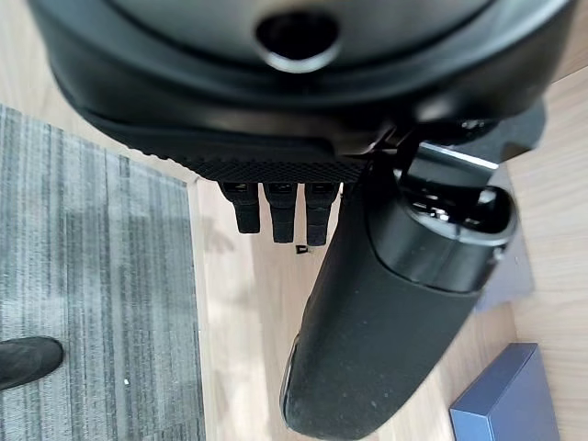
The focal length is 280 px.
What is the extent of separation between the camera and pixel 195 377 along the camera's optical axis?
0.542m

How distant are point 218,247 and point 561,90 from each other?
0.614 meters

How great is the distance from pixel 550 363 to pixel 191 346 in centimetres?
60.3

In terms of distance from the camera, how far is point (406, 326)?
66mm

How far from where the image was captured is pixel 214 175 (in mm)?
95

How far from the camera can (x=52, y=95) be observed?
39.2cm

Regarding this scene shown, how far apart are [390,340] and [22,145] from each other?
2.170 feet

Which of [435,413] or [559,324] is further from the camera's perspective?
[559,324]

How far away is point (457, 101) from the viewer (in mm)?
49

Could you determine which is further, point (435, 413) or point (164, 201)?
point (164, 201)

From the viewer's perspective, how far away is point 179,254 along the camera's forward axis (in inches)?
22.56

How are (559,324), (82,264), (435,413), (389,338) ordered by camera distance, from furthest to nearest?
1. (82,264)
2. (559,324)
3. (435,413)
4. (389,338)

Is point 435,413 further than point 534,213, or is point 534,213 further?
point 534,213

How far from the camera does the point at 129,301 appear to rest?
51.3 cm

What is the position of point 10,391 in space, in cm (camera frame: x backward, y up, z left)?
(-40.3, -23.8, 44.2)

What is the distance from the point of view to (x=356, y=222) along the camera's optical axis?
6.4 cm

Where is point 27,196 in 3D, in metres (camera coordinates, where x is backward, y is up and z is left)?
(-0.457, 0.059, 0.463)

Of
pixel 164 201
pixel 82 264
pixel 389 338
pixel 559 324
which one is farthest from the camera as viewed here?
pixel 164 201

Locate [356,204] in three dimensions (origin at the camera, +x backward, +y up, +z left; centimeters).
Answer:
(-6.5, 0.6, -1.1)

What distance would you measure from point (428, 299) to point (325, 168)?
0.149 ft

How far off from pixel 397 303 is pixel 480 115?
0.041m

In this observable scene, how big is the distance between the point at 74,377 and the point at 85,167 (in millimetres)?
361

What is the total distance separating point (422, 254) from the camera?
0.057 metres
